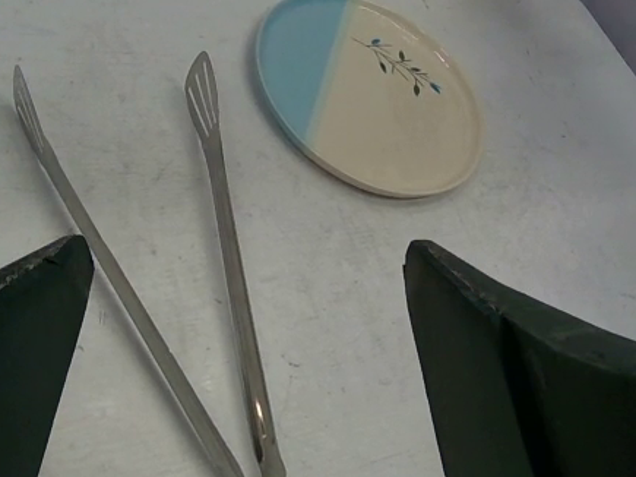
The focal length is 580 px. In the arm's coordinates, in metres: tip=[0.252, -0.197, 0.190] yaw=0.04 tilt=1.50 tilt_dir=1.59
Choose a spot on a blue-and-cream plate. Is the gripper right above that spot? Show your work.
Blue-and-cream plate: pixel (366, 92)
Spot straight below the gripper: (118, 411)
Error right in the picture: about 0.157 m
Error up in the picture: about 0.260 m
Picture right, in the arm's axes = (cos(yaw), sin(yaw)) = (cos(0.04), sin(0.04)) = (0.999, 0.040)
Picture up, in the arm's axes = (-sin(yaw), cos(yaw)) = (-0.040, 0.999)
Move = error right * picture right + error up * picture up = 0.157 * (0.999, 0.040) + 0.260 * (-0.040, 0.999) = (0.146, 0.266) m
New position = tip + move = (0.252, -0.197) + (0.146, 0.266) = (0.398, 0.069) m
Distance to move = sqrt(0.146^2 + 0.266^2) = 0.303 m
Lined up (within 0.02 m)? 0.303 >= 0.02, so no
